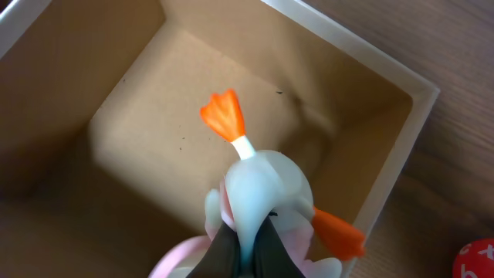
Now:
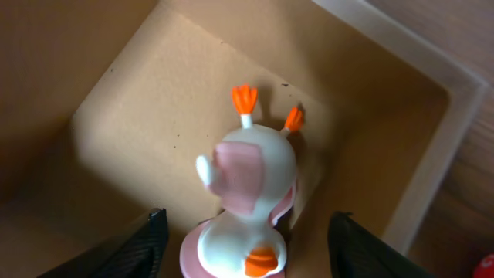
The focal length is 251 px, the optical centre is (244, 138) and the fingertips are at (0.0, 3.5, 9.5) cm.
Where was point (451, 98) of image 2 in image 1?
[413, 102]
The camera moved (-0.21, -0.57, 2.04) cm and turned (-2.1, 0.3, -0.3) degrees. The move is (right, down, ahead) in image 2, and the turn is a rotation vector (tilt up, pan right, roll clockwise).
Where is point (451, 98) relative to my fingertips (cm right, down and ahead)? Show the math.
In image 1: (413, 102)
Lens distortion: small
Without the rotation = (413, 102) rotated by (2.1, -0.3, 0.3) degrees = (412, 94)
Parallax in x = 412 - 451 = -39 px
Pixels from centre = 412 - 244 = 168 px
Depth = (focal length * move right - pixels from centre * move ahead) / parallax = (251 * (-0.21) - 168 * 2.04) / (-39) = (-52.71 - 342.72) / (-39) = -395.43 / (-39) = 10.1 cm
Right of the camera = (x - centre x) * depth / focal length = (451 - 244) * 10.1 / 251 = 8.3 cm
Down from the camera = (y - centre y) * depth / focal length = (98 - 138) * 10.1 / 251 = -1.6 cm
From the fingertips = (right, down, depth) - fingertips = (8.3, -1.6, 10.1) - (0.0, 3.5, 9.5) = (8.3, -5.1, 0.6) cm
Is that point where the fingertips would close? no
